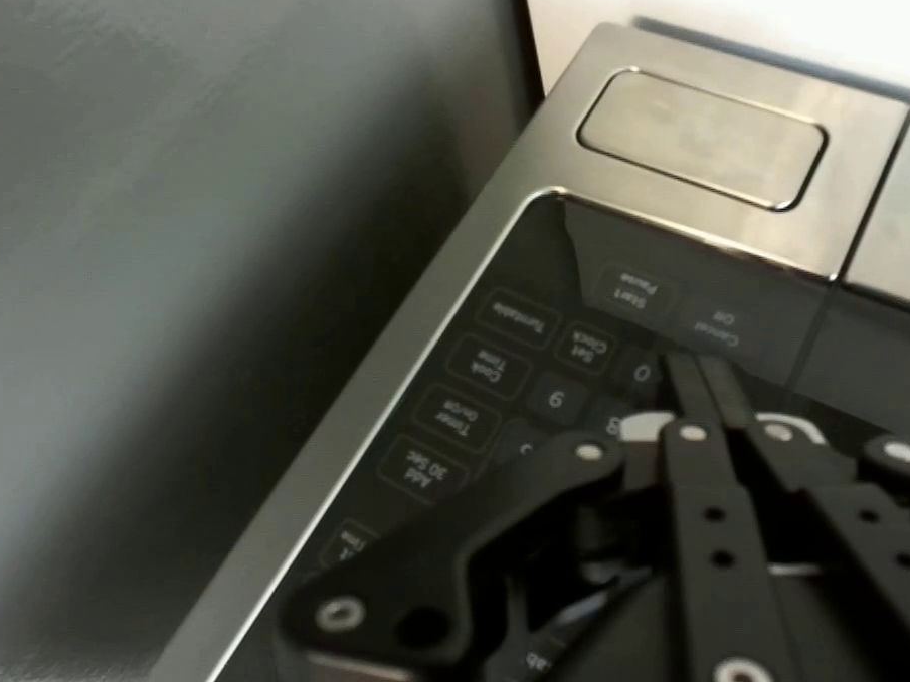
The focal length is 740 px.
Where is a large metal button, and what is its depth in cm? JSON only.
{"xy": [701, 139], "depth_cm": 20.4}
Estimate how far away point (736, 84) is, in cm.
21.1
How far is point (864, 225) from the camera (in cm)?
18.8
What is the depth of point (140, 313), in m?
0.204
